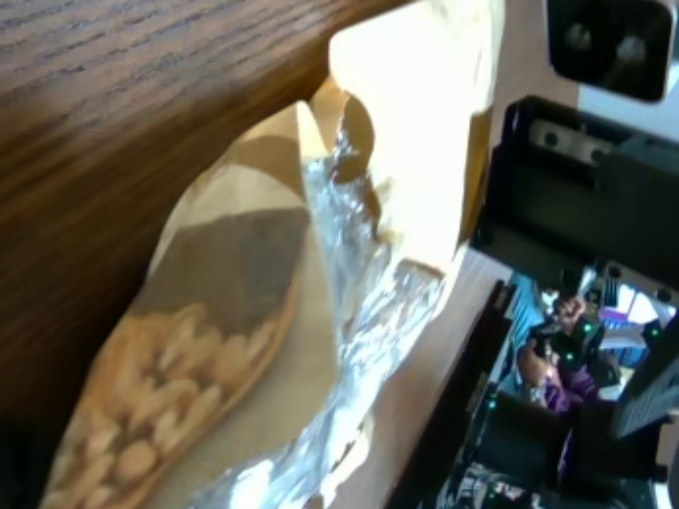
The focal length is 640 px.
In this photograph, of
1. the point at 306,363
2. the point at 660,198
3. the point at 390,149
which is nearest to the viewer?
the point at 306,363

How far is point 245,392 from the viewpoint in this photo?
3.73 inches

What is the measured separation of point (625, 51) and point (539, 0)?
195 millimetres

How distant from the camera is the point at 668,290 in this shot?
216 mm

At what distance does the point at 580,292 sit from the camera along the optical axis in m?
0.247

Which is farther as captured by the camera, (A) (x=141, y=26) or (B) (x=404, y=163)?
(B) (x=404, y=163)

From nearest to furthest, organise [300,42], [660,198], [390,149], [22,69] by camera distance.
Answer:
[22,69] < [300,42] < [390,149] < [660,198]

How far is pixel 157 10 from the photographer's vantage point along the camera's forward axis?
9.6cm

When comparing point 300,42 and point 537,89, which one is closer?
point 300,42

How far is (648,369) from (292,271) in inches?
4.79

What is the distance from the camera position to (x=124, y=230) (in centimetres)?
10.5

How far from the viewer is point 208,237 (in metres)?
0.110

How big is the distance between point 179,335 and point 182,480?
0.022 meters

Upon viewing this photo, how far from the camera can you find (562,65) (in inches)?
8.32

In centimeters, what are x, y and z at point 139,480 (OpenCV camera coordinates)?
(-2.8, 3.2, 9.0)

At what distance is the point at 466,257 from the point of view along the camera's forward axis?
39.0cm

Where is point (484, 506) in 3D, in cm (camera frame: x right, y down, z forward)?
(11.2, 19.5, 49.4)

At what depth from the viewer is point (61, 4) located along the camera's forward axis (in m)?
0.081

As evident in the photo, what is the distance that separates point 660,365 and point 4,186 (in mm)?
166

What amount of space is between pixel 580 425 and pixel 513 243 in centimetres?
27.5

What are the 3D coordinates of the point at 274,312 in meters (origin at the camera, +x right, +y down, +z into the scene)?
(-0.010, 0.009, 0.101)

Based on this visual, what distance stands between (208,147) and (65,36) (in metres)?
0.039

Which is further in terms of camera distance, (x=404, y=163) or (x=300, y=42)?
(x=404, y=163)
